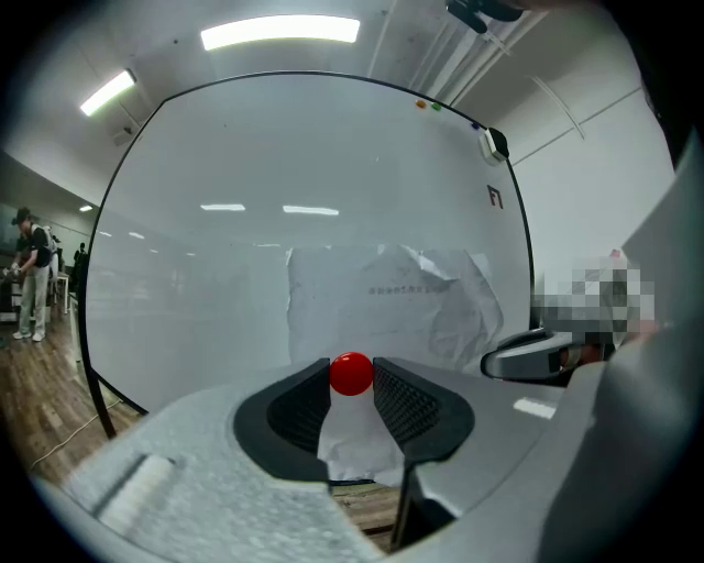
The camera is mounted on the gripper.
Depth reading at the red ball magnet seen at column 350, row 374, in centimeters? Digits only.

9.9

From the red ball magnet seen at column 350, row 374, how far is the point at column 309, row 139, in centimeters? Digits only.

36.3

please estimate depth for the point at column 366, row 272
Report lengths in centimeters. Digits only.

21.4

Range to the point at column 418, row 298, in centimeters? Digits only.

21.6

